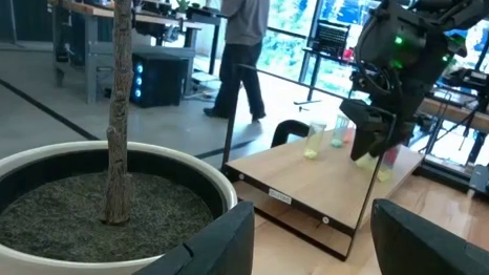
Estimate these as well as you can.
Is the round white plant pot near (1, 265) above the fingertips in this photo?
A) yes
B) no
B
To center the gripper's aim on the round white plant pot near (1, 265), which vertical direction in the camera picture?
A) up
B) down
B
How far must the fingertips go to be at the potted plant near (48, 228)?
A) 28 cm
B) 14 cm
B
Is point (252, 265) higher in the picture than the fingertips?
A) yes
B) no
B
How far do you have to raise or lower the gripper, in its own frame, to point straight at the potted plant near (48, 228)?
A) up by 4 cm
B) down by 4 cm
B
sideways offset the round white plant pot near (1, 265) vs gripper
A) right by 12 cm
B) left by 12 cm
B
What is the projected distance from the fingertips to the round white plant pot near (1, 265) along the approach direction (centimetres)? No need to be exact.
1 cm
